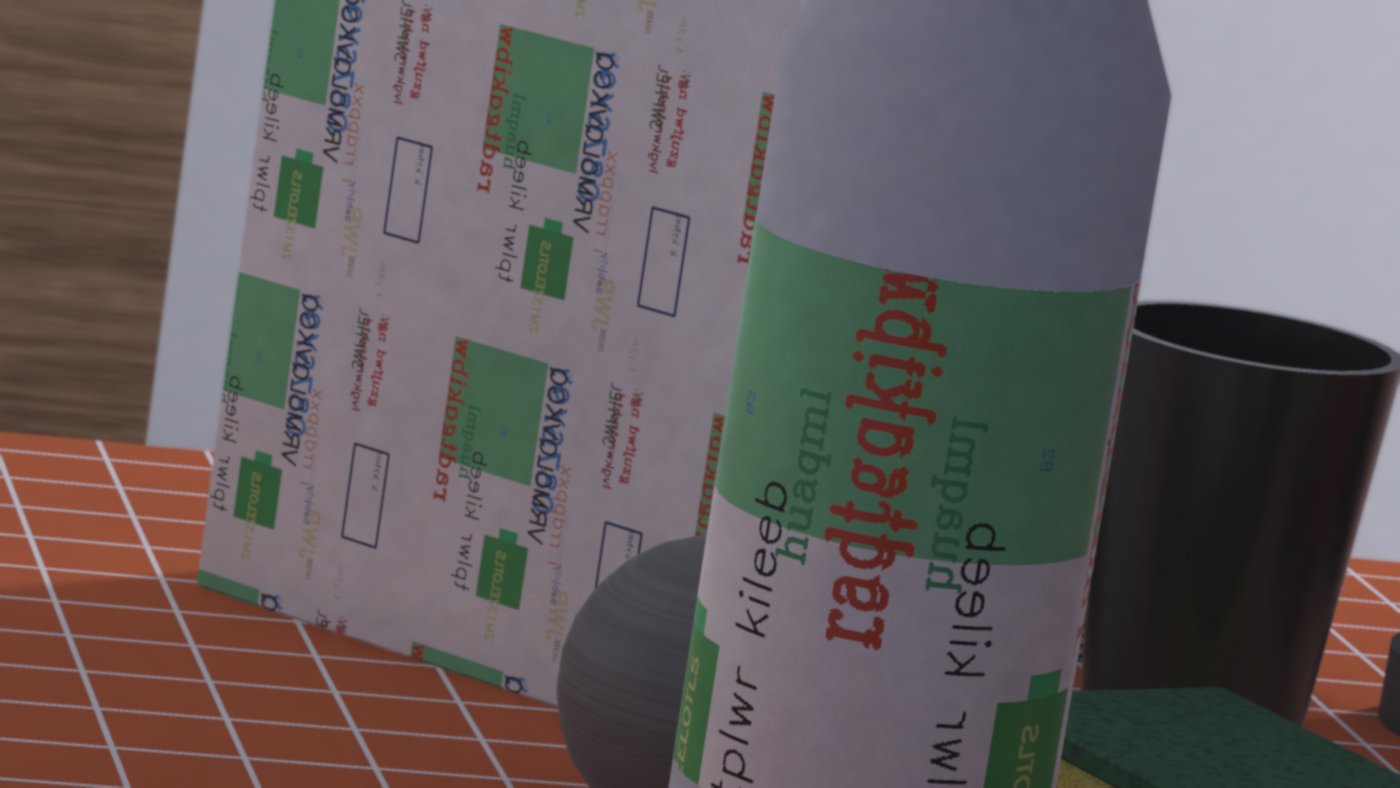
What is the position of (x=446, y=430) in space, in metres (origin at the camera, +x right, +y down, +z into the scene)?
(-0.059, 0.008, 1.286)

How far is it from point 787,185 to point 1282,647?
239 millimetres

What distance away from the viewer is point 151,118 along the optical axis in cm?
246.2

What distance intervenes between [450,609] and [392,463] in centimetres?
3.7

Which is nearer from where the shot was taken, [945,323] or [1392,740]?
[945,323]

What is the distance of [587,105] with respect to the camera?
4.118 ft

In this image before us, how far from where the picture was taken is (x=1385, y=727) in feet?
4.499

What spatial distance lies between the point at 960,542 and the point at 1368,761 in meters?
0.160

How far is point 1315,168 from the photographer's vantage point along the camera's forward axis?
3983mm

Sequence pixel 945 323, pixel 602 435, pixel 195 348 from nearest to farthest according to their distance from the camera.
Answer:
pixel 945 323, pixel 602 435, pixel 195 348

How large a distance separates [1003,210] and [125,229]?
1462 mm

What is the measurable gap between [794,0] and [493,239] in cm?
10.0

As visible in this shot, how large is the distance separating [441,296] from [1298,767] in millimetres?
242

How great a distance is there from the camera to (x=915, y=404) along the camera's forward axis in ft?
3.448

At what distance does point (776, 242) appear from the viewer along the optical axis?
1.066 metres

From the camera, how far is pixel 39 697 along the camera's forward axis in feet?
4.009

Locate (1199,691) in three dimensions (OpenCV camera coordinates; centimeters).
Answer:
(10.9, 6.5, 121.5)

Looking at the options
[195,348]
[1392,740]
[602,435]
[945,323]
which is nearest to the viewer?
[945,323]

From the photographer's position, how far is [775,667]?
1069 millimetres

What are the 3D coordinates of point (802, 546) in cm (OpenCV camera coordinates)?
(2.0, 2.9, 106.3)

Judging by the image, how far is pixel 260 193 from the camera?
1312 mm

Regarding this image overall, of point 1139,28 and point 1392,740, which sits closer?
point 1139,28
